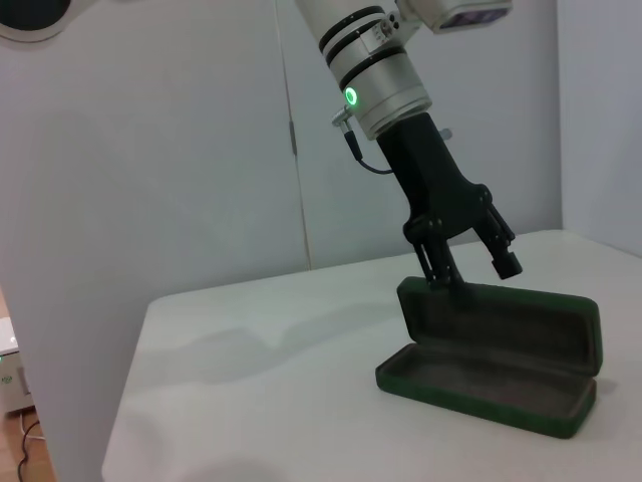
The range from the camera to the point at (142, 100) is 75 cm.
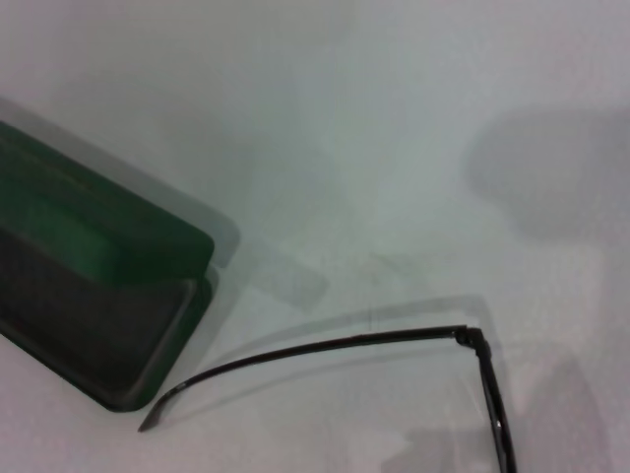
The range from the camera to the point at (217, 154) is 30 cm.
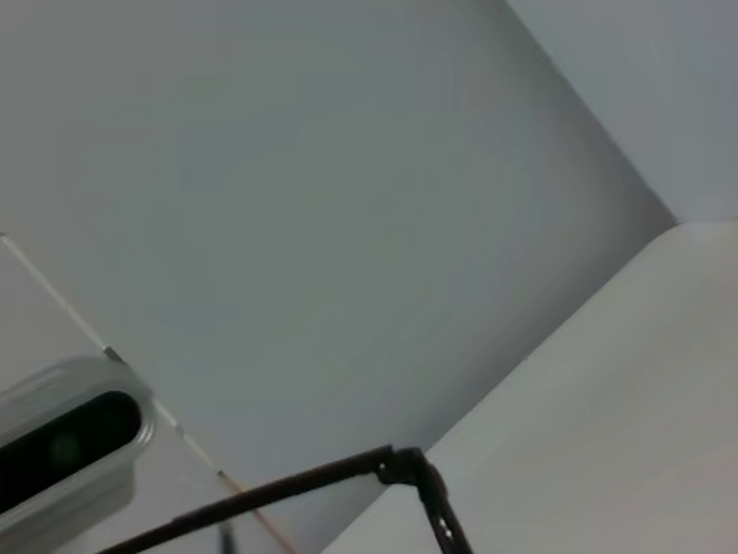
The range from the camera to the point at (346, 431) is 78 cm.
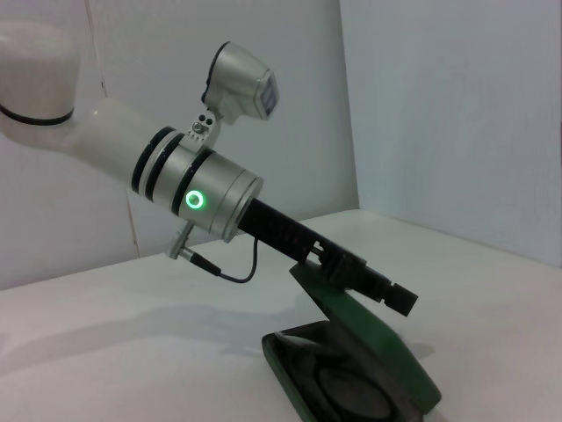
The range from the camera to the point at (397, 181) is 80 cm.
